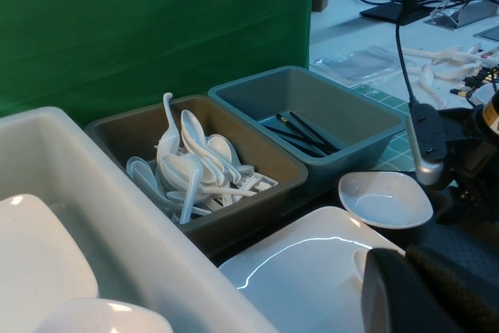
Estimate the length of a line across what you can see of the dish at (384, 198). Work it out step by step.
True size ~ 12.8 cm
Edges: (340, 200), (428, 200)
Size in the image = 428 - 340 = 88 px
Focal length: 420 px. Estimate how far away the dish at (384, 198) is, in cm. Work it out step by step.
Distance = focal length * true size / size in the image = 420 * 12.8 / 88 = 61.1 cm
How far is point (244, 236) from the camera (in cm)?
57.8
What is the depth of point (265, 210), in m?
0.56
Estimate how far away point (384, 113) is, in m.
0.71
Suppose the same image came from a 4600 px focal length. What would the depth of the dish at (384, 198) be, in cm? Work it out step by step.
Distance = focal length * true size / size in the image = 4600 * 12.8 / 88 = 669.1 cm
